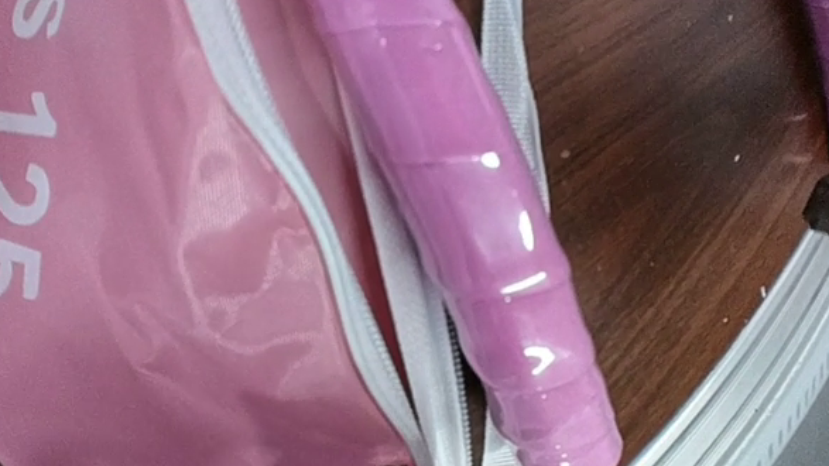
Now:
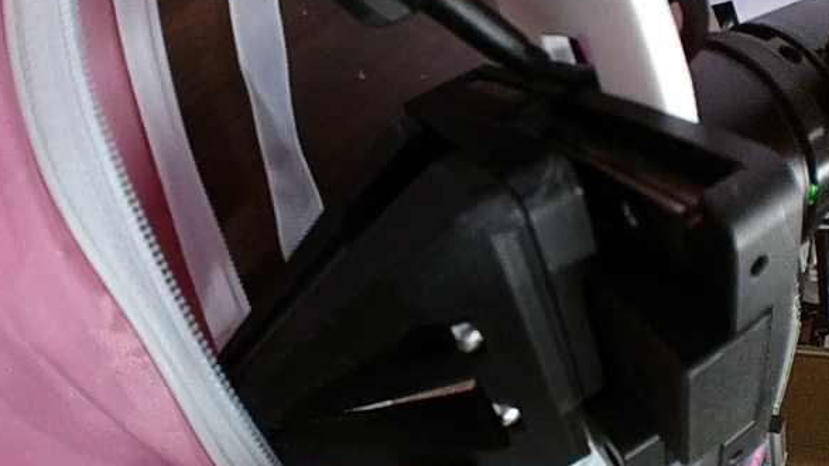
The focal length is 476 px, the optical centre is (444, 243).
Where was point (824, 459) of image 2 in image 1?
out of view
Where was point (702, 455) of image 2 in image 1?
moved
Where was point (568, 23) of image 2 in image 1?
out of view
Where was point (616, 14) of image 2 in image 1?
out of view
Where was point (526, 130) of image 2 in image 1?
out of view
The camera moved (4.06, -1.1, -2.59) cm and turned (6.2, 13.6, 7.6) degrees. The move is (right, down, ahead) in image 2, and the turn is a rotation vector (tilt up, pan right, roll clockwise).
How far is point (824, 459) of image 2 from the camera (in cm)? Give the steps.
Same point in image 1: out of view, so can't triangulate
Estimated depth ≈ 170.5 cm
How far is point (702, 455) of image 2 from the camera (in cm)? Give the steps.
Same point in image 1: it moved, so can't triangulate
Estimated depth ≈ 6.4 cm
